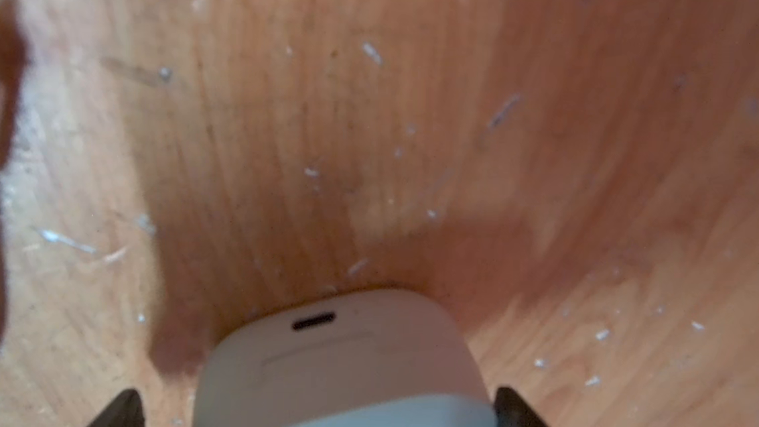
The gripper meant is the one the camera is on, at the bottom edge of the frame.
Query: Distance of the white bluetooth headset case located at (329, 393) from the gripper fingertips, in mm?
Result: ~23 millimeters
